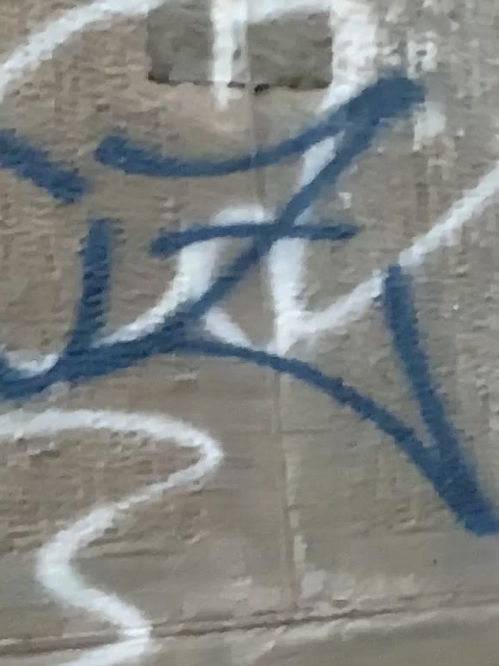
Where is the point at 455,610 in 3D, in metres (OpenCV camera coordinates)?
(0.19, 0.26, 1.27)

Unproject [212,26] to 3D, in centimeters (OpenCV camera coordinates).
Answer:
(-3, -28, 126)

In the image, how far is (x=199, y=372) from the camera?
47.7 inches

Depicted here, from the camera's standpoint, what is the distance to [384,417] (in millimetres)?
1270

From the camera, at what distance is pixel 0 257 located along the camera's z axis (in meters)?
1.15

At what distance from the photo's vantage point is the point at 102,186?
1199 mm

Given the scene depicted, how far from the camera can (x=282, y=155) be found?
4.18 feet

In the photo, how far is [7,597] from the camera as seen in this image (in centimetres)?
112

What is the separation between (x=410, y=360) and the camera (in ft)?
4.22

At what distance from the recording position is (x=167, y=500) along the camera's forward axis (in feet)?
3.88

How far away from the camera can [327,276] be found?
1.27 m
